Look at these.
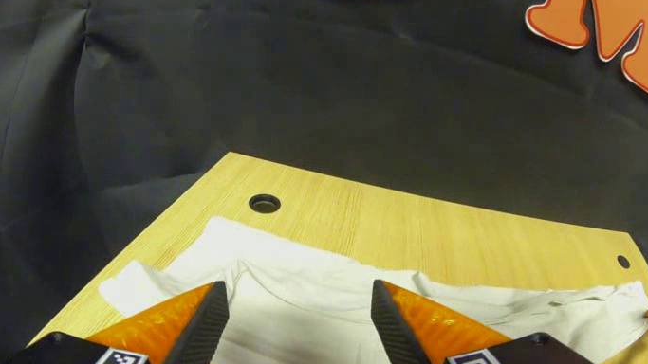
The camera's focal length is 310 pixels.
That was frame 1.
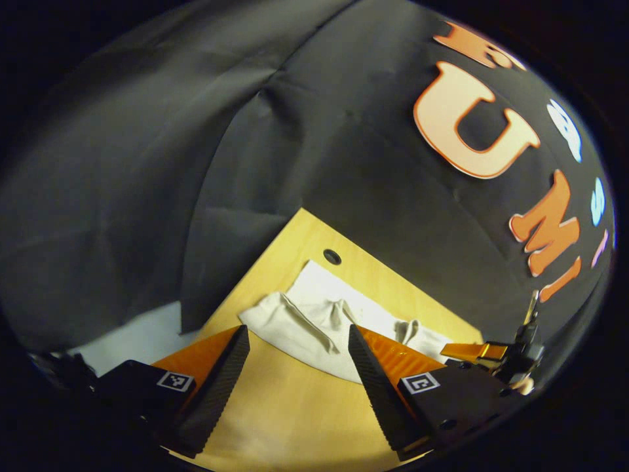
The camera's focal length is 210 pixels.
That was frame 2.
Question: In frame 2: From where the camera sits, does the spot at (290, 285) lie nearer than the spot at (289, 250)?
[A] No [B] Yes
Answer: [B] Yes

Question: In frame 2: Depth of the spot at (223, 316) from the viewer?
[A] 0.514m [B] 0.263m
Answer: [B] 0.263m

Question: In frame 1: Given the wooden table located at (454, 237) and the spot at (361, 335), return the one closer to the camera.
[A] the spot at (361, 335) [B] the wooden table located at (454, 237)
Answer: [A] the spot at (361, 335)

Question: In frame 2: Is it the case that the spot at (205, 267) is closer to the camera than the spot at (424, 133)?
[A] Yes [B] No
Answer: [B] No

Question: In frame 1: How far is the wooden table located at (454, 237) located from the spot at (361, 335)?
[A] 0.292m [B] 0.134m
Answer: [A] 0.292m

